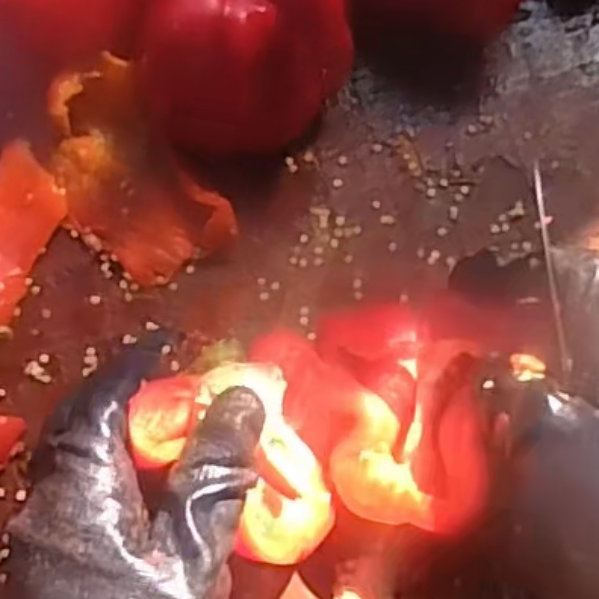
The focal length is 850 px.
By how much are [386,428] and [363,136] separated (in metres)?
0.143

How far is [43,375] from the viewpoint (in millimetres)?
375

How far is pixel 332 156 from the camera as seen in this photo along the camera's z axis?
40.4cm

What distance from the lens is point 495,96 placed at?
41.3 centimetres

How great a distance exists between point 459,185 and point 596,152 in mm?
68

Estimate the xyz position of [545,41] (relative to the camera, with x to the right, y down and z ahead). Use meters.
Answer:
(0.122, -0.129, 0.422)

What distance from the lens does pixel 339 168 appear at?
403 millimetres

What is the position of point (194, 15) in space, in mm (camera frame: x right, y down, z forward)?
(-43, -115, 337)

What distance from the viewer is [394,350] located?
13.73 inches

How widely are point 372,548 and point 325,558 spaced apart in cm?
1.9

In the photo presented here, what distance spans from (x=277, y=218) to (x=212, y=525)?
0.530 feet

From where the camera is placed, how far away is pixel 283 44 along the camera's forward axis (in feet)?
1.142

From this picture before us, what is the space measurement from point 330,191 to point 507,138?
8.9cm

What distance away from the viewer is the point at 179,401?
309mm

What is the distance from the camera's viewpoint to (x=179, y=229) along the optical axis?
385 mm

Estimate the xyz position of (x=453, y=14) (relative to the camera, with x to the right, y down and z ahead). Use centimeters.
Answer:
(7.0, -13.1, 38.5)

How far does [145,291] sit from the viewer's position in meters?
0.385

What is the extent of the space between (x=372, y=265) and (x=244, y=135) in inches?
3.27
